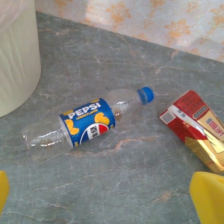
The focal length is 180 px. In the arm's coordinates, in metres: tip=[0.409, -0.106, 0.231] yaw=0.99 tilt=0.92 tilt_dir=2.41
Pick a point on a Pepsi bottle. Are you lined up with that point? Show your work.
Pepsi bottle: at (87, 122)
Spot straight below the gripper: (74, 194)
Offset right in the image ≈ 0.012 m
Offset up in the image ≈ 0.098 m
Image right, in the arm's axes = (cos(yaw), sin(yaw)) = (cos(0.99), sin(0.99)) = (0.549, 0.836)
Image up, in the arm's axes = (-sin(yaw), cos(yaw)) = (-0.836, 0.549)
Move = offset right × image right + offset up × image up = 0.012 × (0.549, 0.836) + 0.098 × (-0.836, 0.549) = (-0.075, 0.064) m
Goal = tip + move = (0.409, -0.106) + (-0.075, 0.064) = (0.334, -0.042) m
Distance to move = √((-0.075)² + 0.064²) = 0.099 m
Lined up (within 0.02 m)? 0.099 ≥ 0.02, so no
